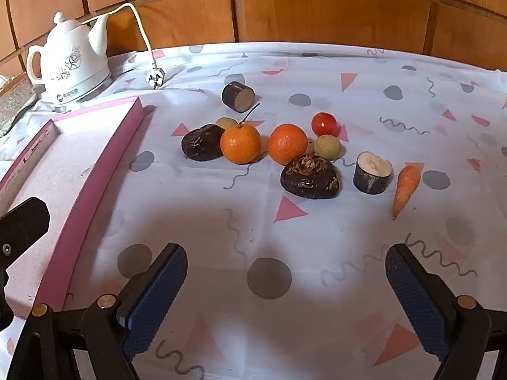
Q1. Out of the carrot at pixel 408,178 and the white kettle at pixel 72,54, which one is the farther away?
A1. the white kettle

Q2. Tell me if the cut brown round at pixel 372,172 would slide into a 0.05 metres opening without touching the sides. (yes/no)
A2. yes

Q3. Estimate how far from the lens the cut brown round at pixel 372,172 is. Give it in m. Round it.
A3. ~0.22 metres

